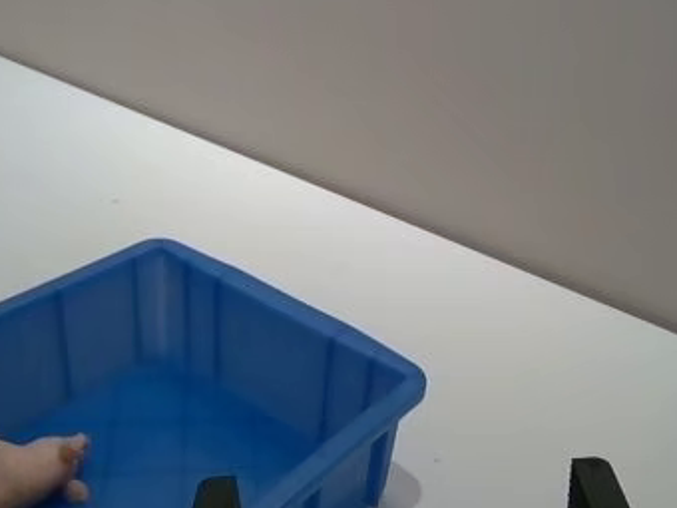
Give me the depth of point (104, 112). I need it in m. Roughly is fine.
0.76 m
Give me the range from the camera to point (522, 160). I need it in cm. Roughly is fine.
56 cm
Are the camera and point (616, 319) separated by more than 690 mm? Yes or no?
no
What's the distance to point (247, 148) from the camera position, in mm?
715 mm
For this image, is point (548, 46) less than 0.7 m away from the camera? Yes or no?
yes
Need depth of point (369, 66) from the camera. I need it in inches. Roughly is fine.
24 in
